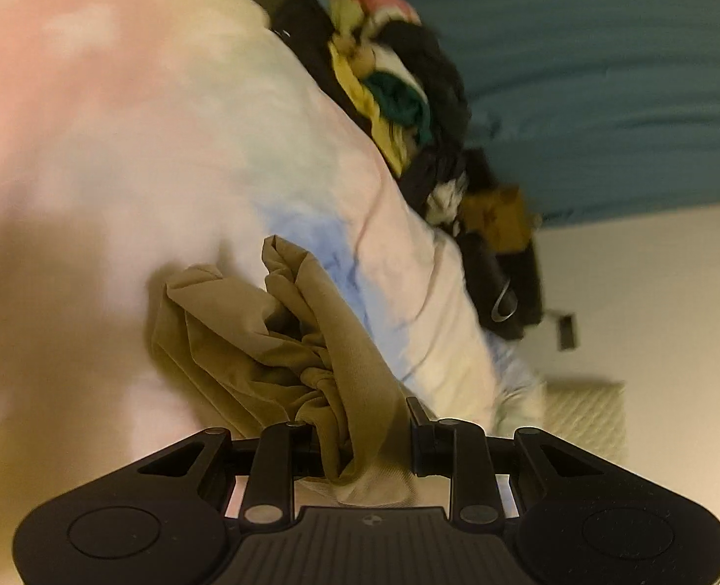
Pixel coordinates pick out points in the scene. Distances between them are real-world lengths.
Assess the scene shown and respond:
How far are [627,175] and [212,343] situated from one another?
6.430ft

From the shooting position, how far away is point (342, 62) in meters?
0.833

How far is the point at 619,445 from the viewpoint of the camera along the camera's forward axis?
3.374 feet

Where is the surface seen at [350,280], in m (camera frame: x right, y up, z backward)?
(-0.011, 0.014, -0.407)

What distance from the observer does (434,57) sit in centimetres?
86.9

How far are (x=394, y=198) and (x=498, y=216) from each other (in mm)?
1167

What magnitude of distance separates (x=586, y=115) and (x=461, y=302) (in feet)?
4.089

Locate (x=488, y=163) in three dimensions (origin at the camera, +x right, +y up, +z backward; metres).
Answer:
(0.574, 0.593, -1.536)

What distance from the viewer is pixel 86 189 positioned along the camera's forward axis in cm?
17.3

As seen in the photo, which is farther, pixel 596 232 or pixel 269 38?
pixel 596 232

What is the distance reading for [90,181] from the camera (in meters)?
0.176

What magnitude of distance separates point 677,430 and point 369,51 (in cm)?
175.8

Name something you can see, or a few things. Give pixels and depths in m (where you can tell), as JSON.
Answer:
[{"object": "crumpled tan cotton garment", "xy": [252, 331], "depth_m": 0.158}, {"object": "pastel tie-dye bedspread", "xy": [123, 149]}]

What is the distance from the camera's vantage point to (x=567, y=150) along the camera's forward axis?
142.0 centimetres

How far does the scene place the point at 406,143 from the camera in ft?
3.519

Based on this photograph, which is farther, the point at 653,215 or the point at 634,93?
the point at 653,215

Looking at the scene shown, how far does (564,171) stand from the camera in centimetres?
152.0

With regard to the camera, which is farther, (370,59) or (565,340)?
(565,340)
